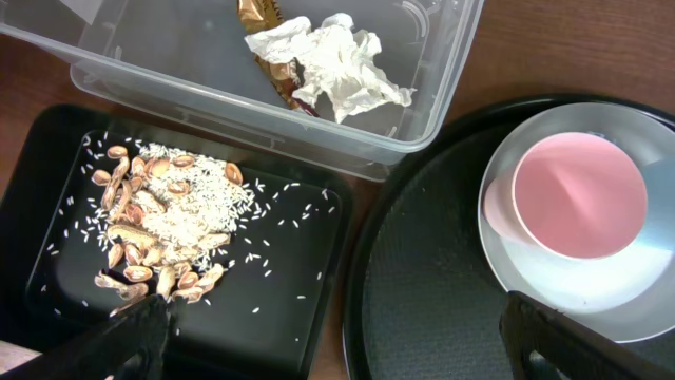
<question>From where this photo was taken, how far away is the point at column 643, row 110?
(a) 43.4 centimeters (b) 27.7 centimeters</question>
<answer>b</answer>
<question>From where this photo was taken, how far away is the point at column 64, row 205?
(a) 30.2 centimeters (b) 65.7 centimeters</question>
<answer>a</answer>
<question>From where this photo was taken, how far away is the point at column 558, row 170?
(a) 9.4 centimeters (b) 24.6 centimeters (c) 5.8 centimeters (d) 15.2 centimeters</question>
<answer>b</answer>
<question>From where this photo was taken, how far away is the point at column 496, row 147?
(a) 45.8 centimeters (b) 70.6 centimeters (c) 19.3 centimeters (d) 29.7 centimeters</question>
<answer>d</answer>
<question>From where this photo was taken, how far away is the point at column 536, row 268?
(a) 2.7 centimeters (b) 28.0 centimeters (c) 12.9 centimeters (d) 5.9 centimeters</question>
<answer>b</answer>
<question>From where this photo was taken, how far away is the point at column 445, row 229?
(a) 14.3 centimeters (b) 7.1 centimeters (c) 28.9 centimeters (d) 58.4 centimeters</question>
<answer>c</answer>
